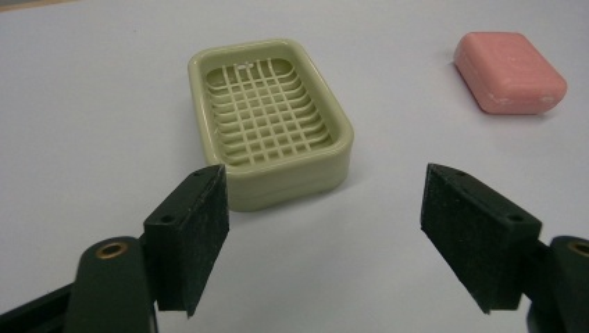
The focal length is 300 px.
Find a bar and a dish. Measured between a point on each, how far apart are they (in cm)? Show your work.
Bar: at (509, 71), depth ≈ 21.7 cm
Dish: at (268, 117), depth ≈ 19.7 cm
Gap across the image ≈ 17.7 cm
Depth gap = 21.7 - 19.7 = 2.0 cm
Straight-line distance = sqrt(gap across the image^2 + depth gap^2) = sqrt(17.7^2 + 2.0^2) = 17.8 cm
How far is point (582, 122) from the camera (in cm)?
22.4
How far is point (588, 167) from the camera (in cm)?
19.7
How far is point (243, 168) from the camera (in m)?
0.154
